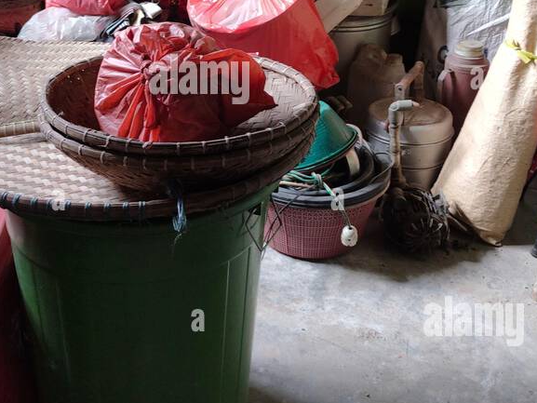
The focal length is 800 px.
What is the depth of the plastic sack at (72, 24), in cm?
317.4
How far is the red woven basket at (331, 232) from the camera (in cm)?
272.1
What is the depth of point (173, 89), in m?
1.498
